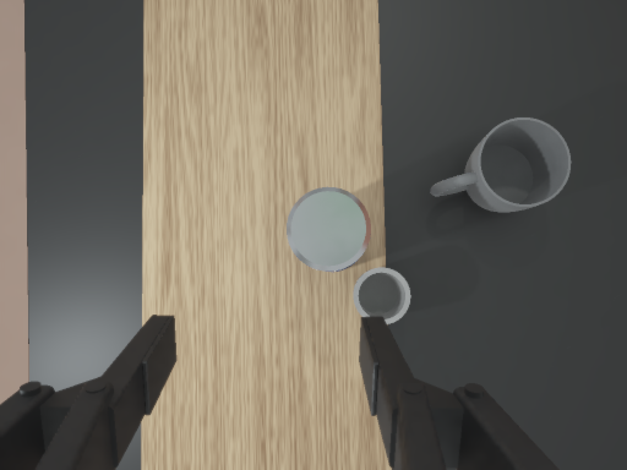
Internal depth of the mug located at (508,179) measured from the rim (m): 0.071
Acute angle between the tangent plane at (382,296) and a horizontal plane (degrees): 0
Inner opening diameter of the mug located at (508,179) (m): 0.073
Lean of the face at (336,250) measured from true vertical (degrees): 90
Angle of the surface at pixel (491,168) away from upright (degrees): 90
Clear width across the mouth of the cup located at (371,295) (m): 0.041
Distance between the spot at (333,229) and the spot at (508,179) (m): 0.217
